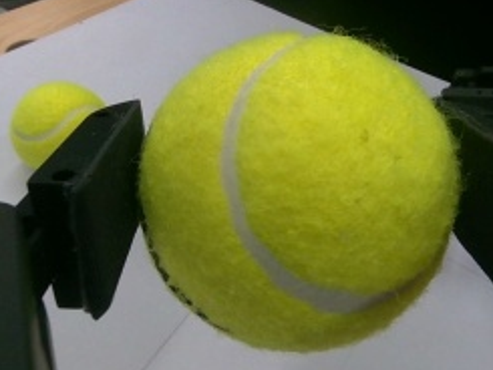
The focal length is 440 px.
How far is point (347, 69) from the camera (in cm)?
6.7
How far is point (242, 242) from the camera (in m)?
0.062
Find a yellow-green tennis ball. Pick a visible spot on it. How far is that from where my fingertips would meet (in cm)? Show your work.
Where the fingertips would meet: at (280, 149), depth: about 10.8 cm
Yellow-green tennis ball: at (55, 105), depth: about 27.7 cm
Ahead = object depth - fingertip depth = 27.7 - 10.8 = 16.9 cm
Right of the fingertips: about -13.6 cm
Down from the fingertips: about -3.6 cm
Total distance = sqrt(ahead^2 + right^2 + down^2) = sqrt(16.9^2 + (-13.6)^2 + (-3.6)^2) = 22.0 cm
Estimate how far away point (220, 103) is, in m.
0.065
